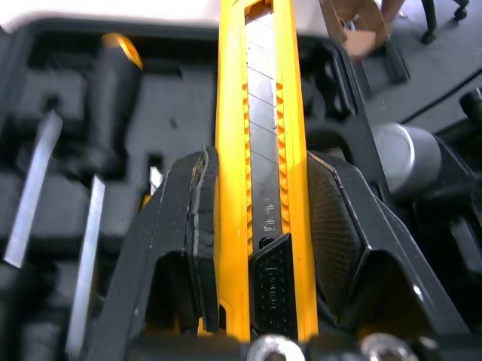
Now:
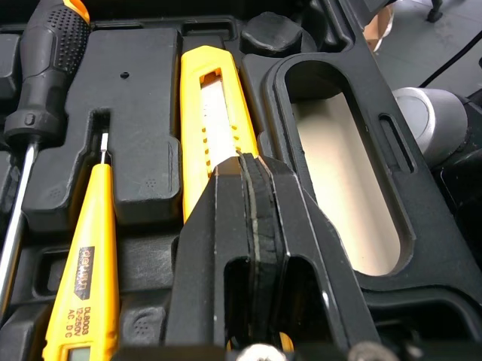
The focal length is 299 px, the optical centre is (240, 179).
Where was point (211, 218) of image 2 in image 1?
on the gripper
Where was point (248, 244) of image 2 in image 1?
on the gripper
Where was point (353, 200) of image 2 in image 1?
hidden
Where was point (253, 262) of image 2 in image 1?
on the gripper
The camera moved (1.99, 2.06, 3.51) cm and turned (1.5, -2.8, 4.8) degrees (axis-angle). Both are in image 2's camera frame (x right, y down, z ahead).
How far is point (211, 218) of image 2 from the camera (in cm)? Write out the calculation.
Match in image 1: it moves with the camera, so can't triangulate
Estimated depth ≈ 6.3 cm
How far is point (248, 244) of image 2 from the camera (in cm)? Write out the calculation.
Match in image 1: it moves with the camera, so can't triangulate
Estimated depth ≈ 5.7 cm
